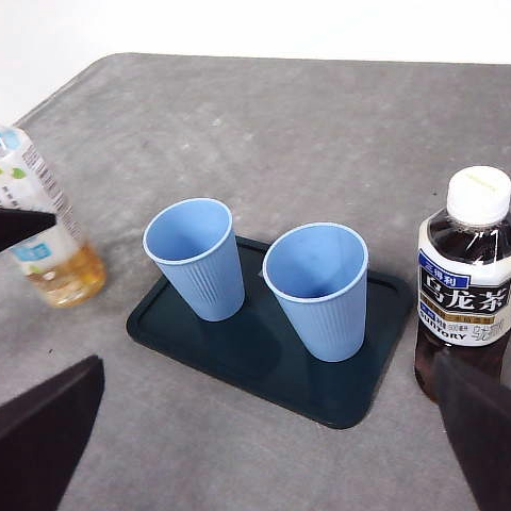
**From the jaws, how far left or right is the tray at pixel <345, 399>? A rough figure will do.**
64 mm right.

**Is the held bottle at pixel <55, 249> inside 800 mm of the manipulator's finger tips? Return a boolean.**
True

**Find the gripper-frame vertical offset from the pointing axis to the tray at pixel <345, 399>. A rough figure will do.**
186 mm down.

**Question for the scene: gripper goes 400 mm ahead in its facing direction — is the tray at pixel <345, 399> still beyond it? Return a boolean.**
False

